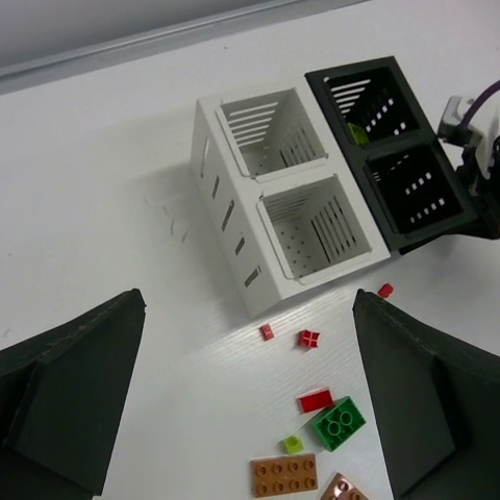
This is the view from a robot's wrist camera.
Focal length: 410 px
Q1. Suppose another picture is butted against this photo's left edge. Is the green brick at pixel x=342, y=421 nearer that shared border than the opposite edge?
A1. no

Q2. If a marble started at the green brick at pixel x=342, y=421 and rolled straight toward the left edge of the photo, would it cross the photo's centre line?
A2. yes

